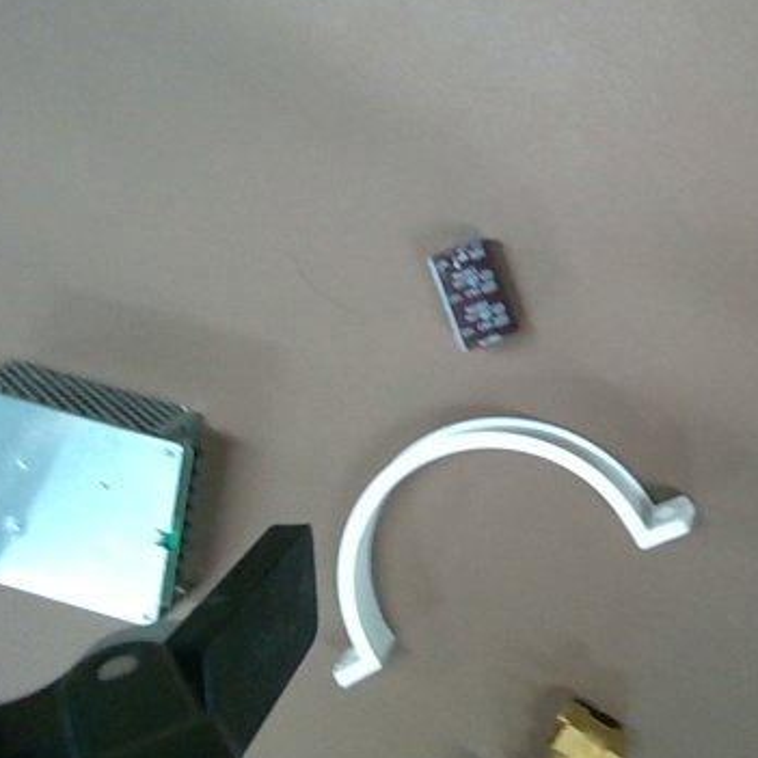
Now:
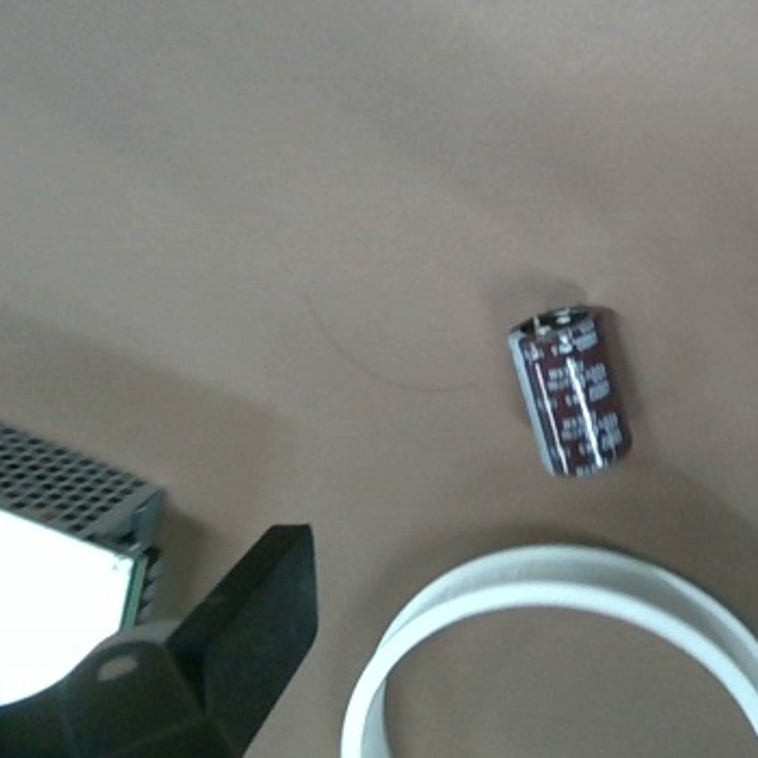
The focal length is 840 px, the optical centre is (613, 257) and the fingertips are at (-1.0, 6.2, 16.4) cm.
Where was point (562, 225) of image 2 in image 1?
[459, 186]
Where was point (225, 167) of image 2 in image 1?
[227, 171]
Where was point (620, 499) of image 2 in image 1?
[521, 376]
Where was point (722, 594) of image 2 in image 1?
[604, 443]
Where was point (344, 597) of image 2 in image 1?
[332, 476]
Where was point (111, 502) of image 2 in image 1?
[164, 419]
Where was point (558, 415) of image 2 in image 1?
[462, 305]
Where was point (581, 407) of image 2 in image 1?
[477, 298]
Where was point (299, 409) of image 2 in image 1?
[293, 339]
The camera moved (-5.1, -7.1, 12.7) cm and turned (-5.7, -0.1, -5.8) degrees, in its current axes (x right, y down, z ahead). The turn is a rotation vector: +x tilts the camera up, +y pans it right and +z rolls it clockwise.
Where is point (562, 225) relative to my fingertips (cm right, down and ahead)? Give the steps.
In image 1: (459, 186)
Lens distortion: small
Corrected for the turn = (459, 186) rotated by (5.7, 0.1, 5.8) degrees = (471, 86)
Shift in y = 86 - 225 = -139 px
Pixels from centre = 86 - 257 = -171 px
Depth = (focal length * move down - pixels from centre * move ahead) / shift = (840 * (-7.1) - (-171) * 12.7) / (-139) = (-5964 - (-2171.7)) / (-139) = -3792.3 / (-139) = 27.3 cm
Right of the camera = (x - centre x) * depth / focal length = (562 - 613) * 27.3 / 840 = -1.7 cm
Down from the camera = (y - centre y) * depth / focal length = (225 - 257) * 27.3 / 840 = -1.0 cm
From the fingertips = (right, down, depth) - fingertips = (-1.7, -1.0, 27.3) - (-1.0, 6.2, 16.4) = (-0.7, -7.2, 10.9) cm
Between the fingers? no
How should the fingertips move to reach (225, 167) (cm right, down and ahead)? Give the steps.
In image 1: (227, 171)
Lens distortion: small
Corrected for the turn = (227, 171) rotated by (5.7, 0.1, 5.8) degrees = (237, 46)
Shift in y = 46 - 167 = -121 px
Pixels from centre = 46 - 257 = -211 px
Depth = (focal length * move down - pixels from centre * move ahead) / shift = (840 * (-7.1) - (-211) * 12.7) / (-121) = (-5964 - (-2679.7)) / (-121) = -3284.3 / (-121) = 27.1 cm
Right of the camera = (x - centre x) * depth / focal length = (225 - 613) * 27.1 / 840 = -12.5 cm
Down from the camera = (y - centre y) * depth / focal length = (167 - 257) * 27.1 / 840 = -2.9 cm
From the fingertips = (right, down, depth) - fingertips = (-12.5, -2.9, 27.1) - (-1.0, 6.2, 16.4) = (-11.5, -9.1, 10.7) cm
Between the fingers? no
